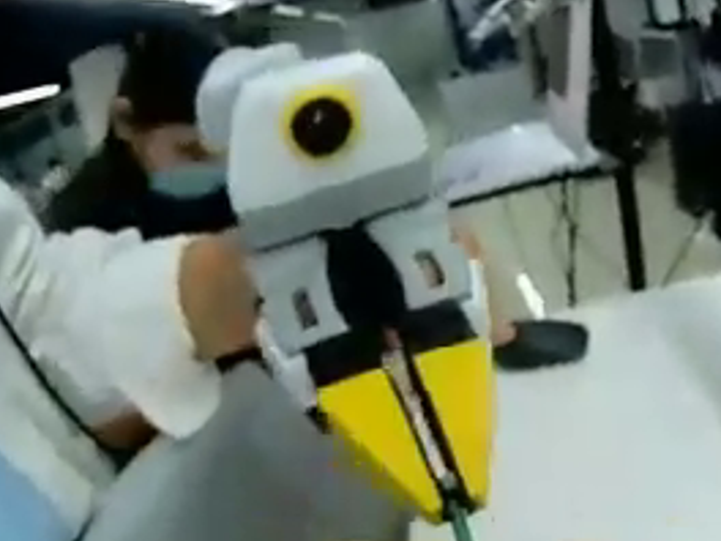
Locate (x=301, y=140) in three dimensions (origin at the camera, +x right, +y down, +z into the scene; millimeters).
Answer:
(-21, -45, 200)

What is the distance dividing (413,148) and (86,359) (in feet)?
0.761

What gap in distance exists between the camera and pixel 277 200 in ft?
0.691

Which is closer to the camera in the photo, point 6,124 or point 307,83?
point 307,83

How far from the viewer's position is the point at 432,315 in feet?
0.579

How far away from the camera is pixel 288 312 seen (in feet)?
0.640

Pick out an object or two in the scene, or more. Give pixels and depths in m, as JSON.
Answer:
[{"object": "white tabletop", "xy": [667, 427], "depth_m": 0.406}]

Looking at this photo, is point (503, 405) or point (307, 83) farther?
point (503, 405)

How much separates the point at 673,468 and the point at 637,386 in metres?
0.110

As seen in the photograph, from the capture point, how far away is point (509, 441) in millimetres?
461

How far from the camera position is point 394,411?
14.9cm

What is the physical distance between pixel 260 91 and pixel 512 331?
1.390 ft

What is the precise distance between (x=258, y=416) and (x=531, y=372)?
0.917 feet

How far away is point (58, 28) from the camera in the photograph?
4367 millimetres

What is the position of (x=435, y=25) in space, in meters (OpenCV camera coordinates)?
(0.607, -2.168, 4.772)

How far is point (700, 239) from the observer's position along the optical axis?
7.743 ft

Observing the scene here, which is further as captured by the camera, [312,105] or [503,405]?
[503,405]

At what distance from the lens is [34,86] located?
184.37 inches
